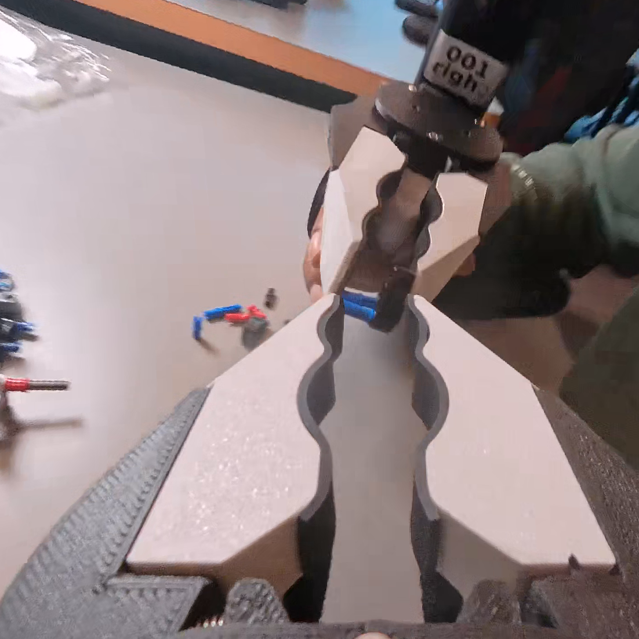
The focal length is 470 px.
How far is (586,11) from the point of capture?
96.1cm

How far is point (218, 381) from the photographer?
0.100 metres

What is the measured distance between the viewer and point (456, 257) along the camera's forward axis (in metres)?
0.193

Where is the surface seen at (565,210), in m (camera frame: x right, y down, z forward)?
(0.212, -0.092, 0.378)

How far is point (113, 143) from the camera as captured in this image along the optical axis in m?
0.447

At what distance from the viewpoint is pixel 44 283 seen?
11.85 inches

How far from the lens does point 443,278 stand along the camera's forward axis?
0.617 ft

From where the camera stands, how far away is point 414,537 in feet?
0.700

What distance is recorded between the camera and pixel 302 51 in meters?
0.608

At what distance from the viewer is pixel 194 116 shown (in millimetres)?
533

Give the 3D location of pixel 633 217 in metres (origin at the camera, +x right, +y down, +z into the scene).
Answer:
(0.253, -0.081, 0.348)

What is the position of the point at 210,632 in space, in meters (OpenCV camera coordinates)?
(-0.012, 0.036, 0.053)
